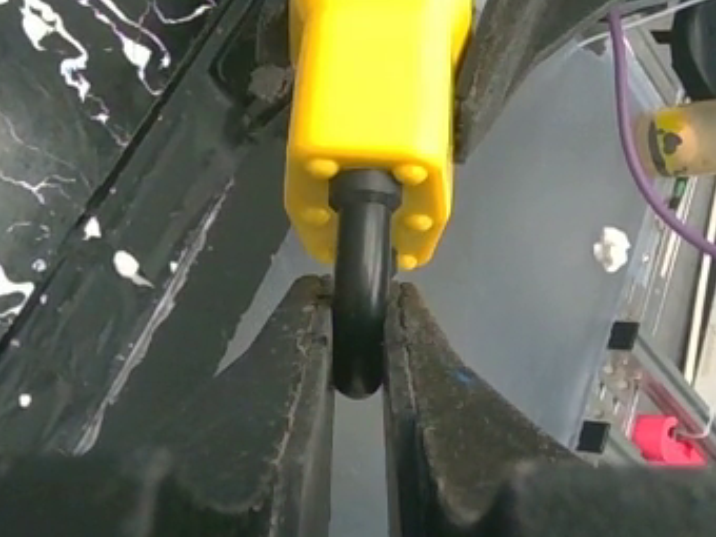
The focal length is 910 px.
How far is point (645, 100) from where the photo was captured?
955 mm

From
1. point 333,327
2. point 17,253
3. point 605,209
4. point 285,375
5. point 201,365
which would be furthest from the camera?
point 605,209

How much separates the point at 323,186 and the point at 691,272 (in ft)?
8.902

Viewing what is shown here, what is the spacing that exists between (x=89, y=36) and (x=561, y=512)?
0.514 m

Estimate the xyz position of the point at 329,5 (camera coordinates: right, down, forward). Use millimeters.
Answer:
(-4, -40, 135)

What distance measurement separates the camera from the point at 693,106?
0.890 meters

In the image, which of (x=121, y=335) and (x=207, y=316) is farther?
(x=207, y=316)

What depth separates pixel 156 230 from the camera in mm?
532

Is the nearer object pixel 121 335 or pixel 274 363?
pixel 274 363

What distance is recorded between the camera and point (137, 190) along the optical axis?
1.722ft

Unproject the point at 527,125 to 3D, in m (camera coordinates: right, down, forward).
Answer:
(0.151, -0.128, 0.802)

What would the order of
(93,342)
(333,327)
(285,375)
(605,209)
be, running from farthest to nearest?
(605,209), (93,342), (333,327), (285,375)

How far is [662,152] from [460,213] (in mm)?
295

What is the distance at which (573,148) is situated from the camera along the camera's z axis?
2.803ft

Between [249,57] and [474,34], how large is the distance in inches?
18.00

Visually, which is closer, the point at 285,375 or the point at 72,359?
the point at 285,375

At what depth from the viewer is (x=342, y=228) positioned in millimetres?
131

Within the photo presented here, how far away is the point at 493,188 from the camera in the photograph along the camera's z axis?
76.5cm

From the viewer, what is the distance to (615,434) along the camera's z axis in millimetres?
864

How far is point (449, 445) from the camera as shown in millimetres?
80

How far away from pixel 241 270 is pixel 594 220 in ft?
1.422

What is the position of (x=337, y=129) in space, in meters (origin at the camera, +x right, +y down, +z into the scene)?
(-0.003, -0.020, 0.128)

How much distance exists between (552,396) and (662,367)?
163 mm
